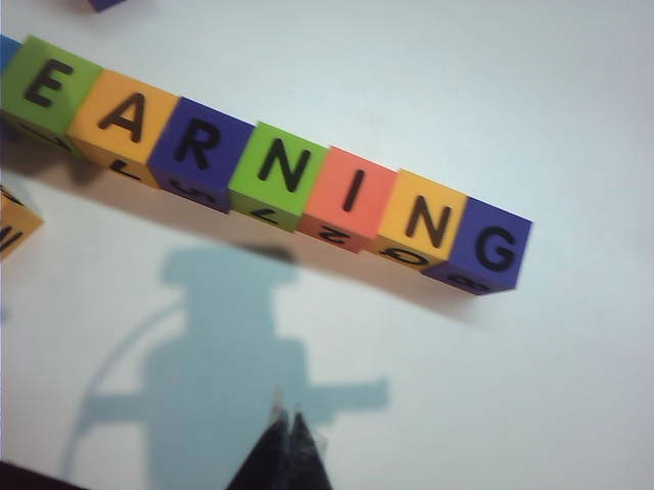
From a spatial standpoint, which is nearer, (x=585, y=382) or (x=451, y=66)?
(x=585, y=382)

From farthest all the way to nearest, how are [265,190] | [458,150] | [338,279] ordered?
[458,150] → [338,279] → [265,190]

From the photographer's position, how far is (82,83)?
26.1cm

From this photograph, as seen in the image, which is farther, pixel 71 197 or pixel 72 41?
pixel 72 41

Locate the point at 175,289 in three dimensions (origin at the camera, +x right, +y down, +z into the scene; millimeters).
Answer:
(-108, 32, 319)

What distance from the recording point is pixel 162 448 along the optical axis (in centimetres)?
29.9

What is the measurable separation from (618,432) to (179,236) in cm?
35.9

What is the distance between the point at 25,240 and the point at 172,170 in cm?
12.8

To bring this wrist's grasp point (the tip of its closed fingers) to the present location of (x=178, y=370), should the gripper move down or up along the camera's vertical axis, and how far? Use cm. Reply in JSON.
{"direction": "down", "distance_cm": 4.7}

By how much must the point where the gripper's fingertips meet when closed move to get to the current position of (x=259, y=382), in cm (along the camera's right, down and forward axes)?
(-4.1, 5.7, 22.1)

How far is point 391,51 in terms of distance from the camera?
0.38 m

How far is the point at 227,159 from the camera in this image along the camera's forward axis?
0.27 meters

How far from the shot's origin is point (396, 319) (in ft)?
1.12

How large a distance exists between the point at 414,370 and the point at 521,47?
289mm

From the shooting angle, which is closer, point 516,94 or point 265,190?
point 265,190

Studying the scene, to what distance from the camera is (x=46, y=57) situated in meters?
0.26

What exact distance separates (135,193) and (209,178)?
0.09 meters

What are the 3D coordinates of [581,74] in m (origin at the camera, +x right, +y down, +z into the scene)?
(0.218, -0.149, 0.410)

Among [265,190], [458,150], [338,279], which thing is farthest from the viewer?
[458,150]

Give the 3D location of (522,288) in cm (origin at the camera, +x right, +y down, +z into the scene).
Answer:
(14.8, 3.5, 36.3)

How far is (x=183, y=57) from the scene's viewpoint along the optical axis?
1.152ft

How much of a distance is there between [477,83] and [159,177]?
0.27m

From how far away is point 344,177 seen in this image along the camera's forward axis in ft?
0.95

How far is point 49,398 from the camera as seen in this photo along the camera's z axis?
11.55 inches

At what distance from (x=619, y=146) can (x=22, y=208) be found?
1.484ft

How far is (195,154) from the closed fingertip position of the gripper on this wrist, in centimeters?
20.4

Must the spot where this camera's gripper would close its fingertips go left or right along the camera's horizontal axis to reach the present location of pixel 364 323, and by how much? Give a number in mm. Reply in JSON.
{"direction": "right", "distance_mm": 32}
